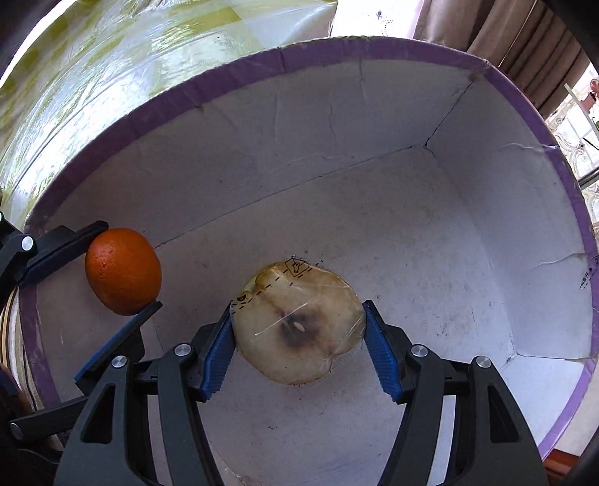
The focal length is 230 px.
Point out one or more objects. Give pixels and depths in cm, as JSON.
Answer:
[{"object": "plastic-wrapped cut fruit", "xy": [297, 323], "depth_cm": 9.5}]

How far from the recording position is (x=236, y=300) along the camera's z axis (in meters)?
0.104

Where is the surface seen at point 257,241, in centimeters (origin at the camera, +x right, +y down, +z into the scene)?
(-3.2, -0.5, 16.5)

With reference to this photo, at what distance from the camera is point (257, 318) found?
0.096 m

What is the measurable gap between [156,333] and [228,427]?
0.094 meters

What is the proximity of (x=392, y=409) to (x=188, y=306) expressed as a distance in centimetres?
17.5

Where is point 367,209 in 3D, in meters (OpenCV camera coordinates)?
(0.051, -0.030, 0.171)

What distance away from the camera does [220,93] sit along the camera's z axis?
0.240 ft

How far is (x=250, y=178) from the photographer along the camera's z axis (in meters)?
0.141

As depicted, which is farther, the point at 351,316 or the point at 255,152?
the point at 255,152

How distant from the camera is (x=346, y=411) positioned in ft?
0.448

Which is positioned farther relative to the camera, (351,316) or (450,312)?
(450,312)

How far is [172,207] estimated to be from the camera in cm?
12.6

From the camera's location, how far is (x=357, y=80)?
93mm

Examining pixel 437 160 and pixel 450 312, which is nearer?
pixel 450 312

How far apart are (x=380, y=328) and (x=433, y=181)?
0.502ft

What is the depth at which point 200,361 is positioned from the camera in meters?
0.070

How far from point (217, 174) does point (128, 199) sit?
0.054 metres
